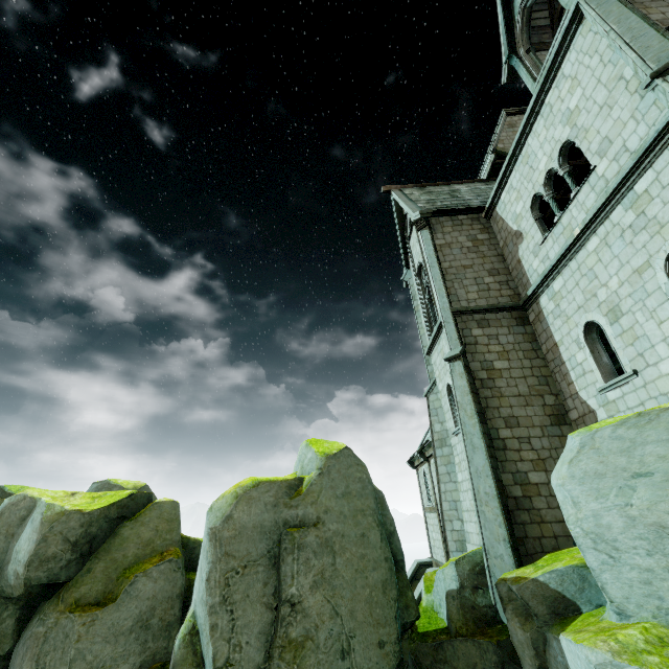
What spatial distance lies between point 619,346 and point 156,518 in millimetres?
13712

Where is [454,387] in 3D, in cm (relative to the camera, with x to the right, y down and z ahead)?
(431, 190, 1205)

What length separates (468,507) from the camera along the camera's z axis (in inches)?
499

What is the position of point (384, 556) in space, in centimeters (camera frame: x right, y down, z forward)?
(114, 509, 767)

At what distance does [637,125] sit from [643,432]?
742 cm

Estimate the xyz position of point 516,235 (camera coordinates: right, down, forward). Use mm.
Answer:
(7490, -4056, 13734)

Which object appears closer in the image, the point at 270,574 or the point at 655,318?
the point at 270,574

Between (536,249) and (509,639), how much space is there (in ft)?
39.0

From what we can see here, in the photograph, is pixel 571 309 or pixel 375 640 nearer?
pixel 375 640

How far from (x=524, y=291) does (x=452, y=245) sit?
375 cm

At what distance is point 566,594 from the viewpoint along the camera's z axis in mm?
6578

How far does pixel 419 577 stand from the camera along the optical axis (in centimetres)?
1970

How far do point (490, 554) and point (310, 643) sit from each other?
5.86 metres

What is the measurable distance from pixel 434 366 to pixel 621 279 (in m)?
8.45

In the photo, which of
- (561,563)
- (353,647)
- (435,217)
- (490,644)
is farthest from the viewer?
(435,217)

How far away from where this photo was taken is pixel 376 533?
7891 millimetres

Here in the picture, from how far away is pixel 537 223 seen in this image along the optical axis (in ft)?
40.8

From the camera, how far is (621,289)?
892 centimetres

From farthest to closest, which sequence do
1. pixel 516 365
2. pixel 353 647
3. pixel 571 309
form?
1. pixel 516 365
2. pixel 571 309
3. pixel 353 647

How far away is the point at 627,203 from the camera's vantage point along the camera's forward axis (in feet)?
28.0

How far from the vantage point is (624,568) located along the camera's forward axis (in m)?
5.21

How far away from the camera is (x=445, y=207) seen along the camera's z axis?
17375mm

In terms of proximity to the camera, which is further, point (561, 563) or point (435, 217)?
point (435, 217)
